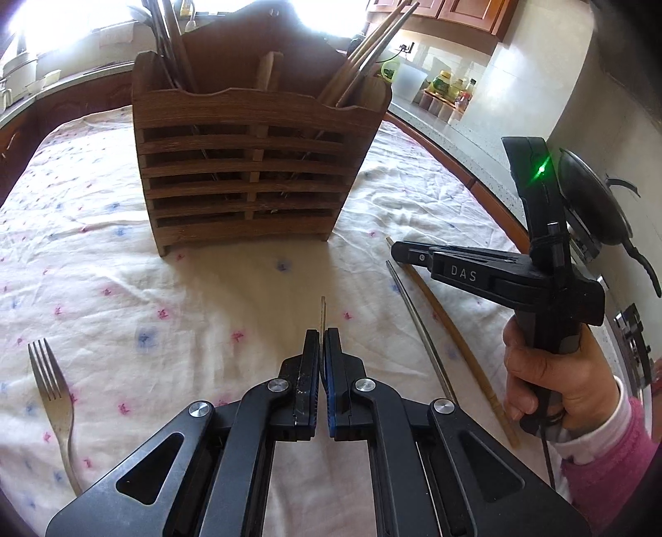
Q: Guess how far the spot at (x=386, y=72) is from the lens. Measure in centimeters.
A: 78.6 centimeters
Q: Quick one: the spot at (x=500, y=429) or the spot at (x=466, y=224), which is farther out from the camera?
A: The spot at (x=466, y=224)
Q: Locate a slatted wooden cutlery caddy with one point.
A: (x=252, y=174)
